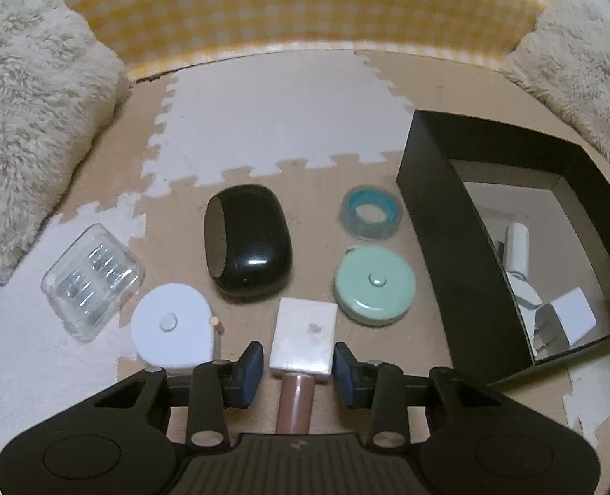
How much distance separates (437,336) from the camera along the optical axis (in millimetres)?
168

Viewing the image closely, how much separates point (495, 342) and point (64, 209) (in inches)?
13.76

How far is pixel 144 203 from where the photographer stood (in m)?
0.230

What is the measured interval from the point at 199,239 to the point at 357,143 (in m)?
0.166

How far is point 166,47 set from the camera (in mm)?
369

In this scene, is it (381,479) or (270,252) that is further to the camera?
(270,252)

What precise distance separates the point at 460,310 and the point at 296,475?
5.35 inches

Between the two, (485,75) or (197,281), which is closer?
(197,281)

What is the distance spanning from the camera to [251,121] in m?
0.294

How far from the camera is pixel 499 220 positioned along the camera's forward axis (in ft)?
0.721

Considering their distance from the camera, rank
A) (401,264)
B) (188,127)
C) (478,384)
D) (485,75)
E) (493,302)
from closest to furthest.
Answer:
(478,384)
(493,302)
(401,264)
(188,127)
(485,75)

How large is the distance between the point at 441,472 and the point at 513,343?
0.282 ft

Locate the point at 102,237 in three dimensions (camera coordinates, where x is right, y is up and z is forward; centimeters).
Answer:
(-16.1, 1.1, 20.8)

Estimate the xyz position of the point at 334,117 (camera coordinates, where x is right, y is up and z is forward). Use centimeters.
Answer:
(3.1, 13.5, 29.8)

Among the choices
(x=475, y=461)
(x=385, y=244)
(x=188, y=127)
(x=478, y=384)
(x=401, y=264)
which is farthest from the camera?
(x=188, y=127)

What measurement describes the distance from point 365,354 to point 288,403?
5.6 centimetres

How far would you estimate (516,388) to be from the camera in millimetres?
145

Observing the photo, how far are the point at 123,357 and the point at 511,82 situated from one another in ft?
2.343

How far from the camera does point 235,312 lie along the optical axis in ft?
0.583

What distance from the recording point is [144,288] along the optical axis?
186mm

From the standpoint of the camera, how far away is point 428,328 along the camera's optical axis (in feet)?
0.564

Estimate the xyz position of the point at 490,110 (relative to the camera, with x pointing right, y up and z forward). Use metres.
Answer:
(0.260, 0.200, 0.345)
